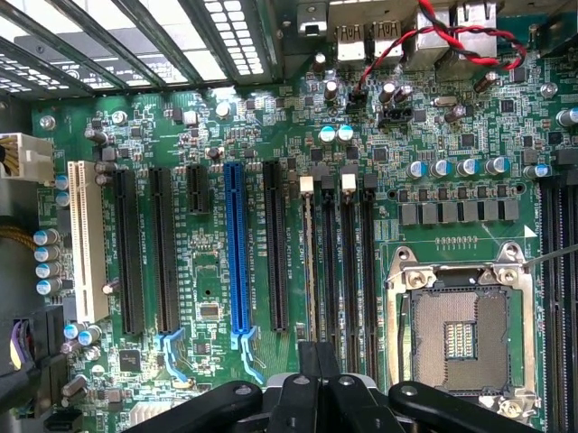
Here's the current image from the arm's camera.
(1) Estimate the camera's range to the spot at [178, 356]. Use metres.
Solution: Its depth is about 0.20 m.
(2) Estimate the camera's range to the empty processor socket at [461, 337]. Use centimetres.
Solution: Around 19 cm.
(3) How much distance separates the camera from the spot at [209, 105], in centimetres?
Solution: It's 19 cm away.
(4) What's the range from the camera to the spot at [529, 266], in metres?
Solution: Roughly 0.18 m.
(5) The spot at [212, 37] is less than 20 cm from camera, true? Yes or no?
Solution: Yes.
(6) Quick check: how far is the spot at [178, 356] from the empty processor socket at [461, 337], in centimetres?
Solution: Straight line: 15 cm.
